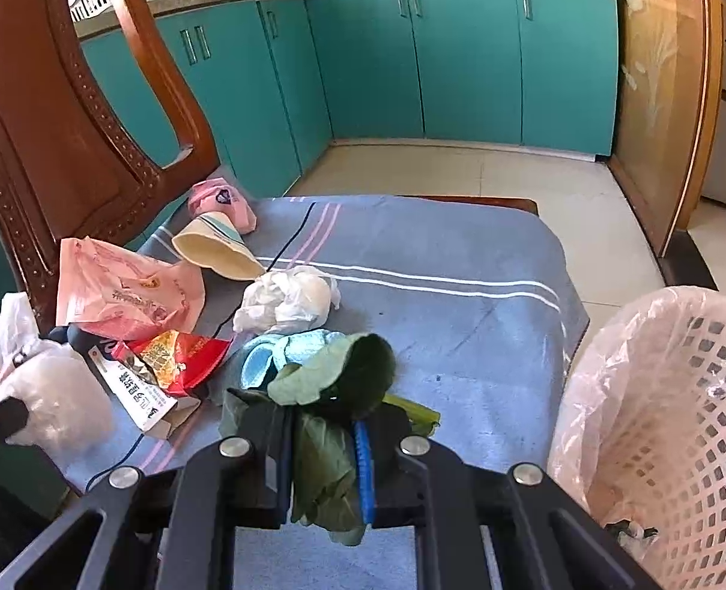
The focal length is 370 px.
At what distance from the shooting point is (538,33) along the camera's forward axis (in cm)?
102.9

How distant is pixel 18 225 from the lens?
212mm

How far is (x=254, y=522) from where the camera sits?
6.4 centimetres

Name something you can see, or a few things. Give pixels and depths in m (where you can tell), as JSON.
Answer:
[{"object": "paper cup", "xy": [217, 254], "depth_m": 0.308}, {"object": "pink bag", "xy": [115, 296], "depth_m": 0.259}, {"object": "red snack wrapper", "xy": [181, 356], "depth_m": 0.229}, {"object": "plastic liner", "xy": [692, 410]}, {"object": "light blue cloth", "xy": [271, 356], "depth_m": 0.242}, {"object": "crumpled tissue", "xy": [289, 296], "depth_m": 0.258}]

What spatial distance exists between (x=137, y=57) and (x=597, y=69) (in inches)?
60.50

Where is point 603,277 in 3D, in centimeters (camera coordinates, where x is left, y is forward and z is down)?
(-68.3, 88.5, -4.2)

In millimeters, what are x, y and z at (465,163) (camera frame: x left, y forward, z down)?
(-427, 1399, -528)

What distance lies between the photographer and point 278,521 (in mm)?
64

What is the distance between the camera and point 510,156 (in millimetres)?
1413

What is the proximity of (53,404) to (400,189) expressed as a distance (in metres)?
1.294

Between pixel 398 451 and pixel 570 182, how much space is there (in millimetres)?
1487

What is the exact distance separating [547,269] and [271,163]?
109.4 centimetres

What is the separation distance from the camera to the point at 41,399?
12.4 centimetres

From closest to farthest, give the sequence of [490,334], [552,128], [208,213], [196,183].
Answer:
[490,334] → [208,213] → [196,183] → [552,128]

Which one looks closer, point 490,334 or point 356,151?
point 490,334

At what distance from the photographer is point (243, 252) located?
0.322 metres

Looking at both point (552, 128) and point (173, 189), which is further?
point (552, 128)

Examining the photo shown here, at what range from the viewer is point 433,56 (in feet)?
4.047
